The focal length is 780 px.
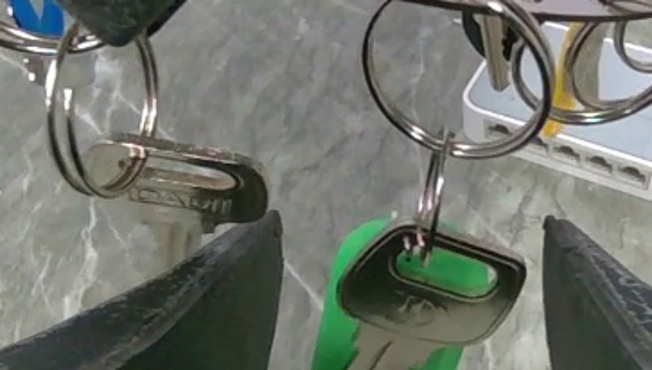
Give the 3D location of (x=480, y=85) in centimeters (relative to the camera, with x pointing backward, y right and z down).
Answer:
(-34.7, 7.1, -4.5)

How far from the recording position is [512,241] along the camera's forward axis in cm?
31.8

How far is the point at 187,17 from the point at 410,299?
35.7cm

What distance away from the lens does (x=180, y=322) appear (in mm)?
96

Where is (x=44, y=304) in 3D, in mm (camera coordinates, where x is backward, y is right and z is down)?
(-335, -111, 47)

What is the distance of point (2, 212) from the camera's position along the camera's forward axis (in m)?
0.369

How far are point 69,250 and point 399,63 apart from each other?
0.175 meters

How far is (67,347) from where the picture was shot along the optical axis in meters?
0.090

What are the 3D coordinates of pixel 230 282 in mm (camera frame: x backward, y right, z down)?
(-114, -13, 14)

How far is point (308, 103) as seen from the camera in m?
0.385

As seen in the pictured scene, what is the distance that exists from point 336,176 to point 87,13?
0.928ft

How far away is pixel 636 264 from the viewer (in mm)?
301

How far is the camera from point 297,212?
34.4 cm

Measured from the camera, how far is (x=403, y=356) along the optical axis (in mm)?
118

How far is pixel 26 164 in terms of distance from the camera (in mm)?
386
